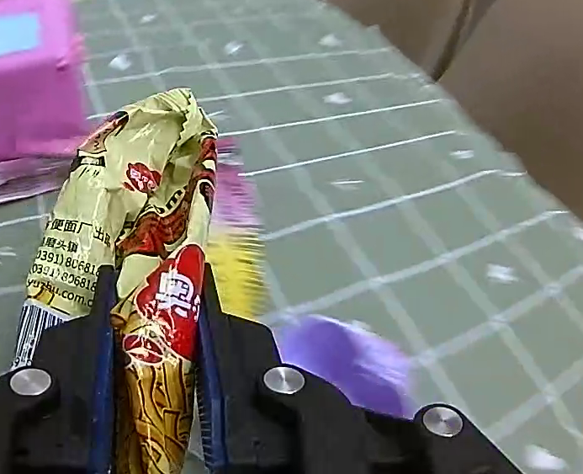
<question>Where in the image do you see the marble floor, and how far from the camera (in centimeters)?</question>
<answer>The camera can't see the marble floor from here.</answer>
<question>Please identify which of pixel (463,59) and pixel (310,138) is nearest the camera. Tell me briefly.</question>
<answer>pixel (310,138)</answer>
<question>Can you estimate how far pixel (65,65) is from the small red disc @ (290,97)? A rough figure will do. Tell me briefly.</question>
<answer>I can't answer that: there isn't a small red disc in the photo.</answer>
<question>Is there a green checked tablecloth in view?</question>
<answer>Yes</answer>
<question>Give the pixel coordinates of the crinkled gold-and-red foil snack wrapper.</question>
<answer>(143,261)</answer>
